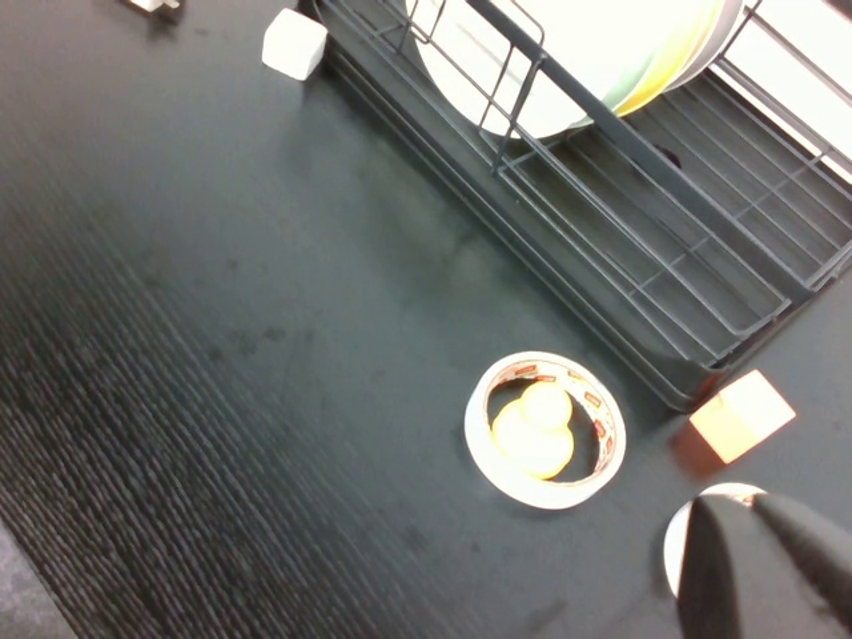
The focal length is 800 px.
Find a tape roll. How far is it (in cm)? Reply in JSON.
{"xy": [537, 366], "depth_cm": 48.7}
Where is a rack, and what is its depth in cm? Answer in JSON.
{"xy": [682, 222], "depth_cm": 60.3}
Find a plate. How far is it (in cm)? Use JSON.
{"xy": [605, 40], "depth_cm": 55.2}
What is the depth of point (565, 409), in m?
0.452
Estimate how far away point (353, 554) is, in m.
0.417
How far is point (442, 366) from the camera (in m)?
0.496
